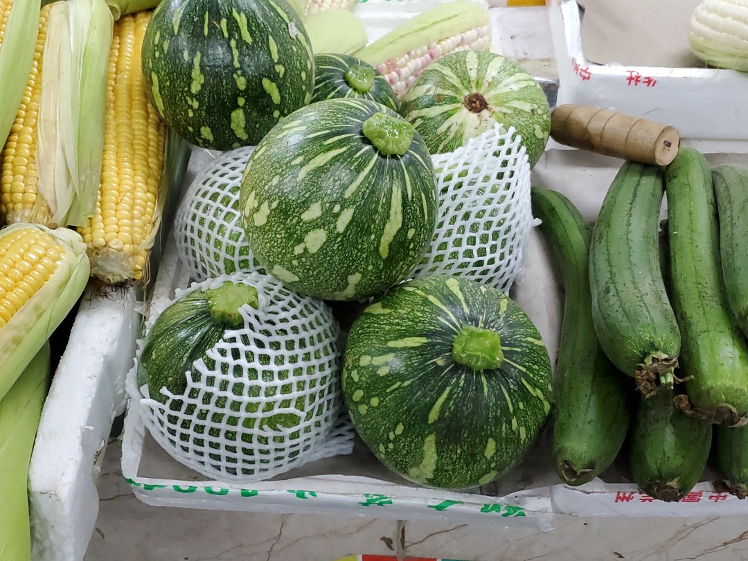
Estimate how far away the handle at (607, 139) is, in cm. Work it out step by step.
Edges: (551, 119), (679, 148)
Actual size ≈ 11.9 cm
Size in pixels = sqrt((679 - 551)^2 + (148 - 119)^2) = 131 px
Focal length ≈ 560 px
Depth = focal length * actual size / size in pixels = 560 * 11.9 / 131 = 50.9 cm
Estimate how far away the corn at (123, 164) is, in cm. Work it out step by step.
Edges: (151, 12), (104, 281)
Actual size ≈ 21.1 cm
Size in pixels = sqrt((151 - 104)^2 + (281 - 12)^2) = 273 px
Depth = focal length * actual size / size in pixels = 560 * 21.1 / 273 = 43.3 cm
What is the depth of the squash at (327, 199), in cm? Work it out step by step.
Edges: (338, 98), (338, 301)
Actual size ≈ 15.2 cm
Size in pixels = 301 - 98 = 203 px
Depth = focal length * actual size / size in pixels = 560 * 15.2 / 203 = 41.9 cm
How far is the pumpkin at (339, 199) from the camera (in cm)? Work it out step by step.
Edges: (338, 98), (338, 300)
Actual size ≈ 15.2 cm
Size in pixels = 300 - 98 = 202 px
Depth = focal length * actual size / size in pixels = 560 * 15.2 / 202 = 42.1 cm
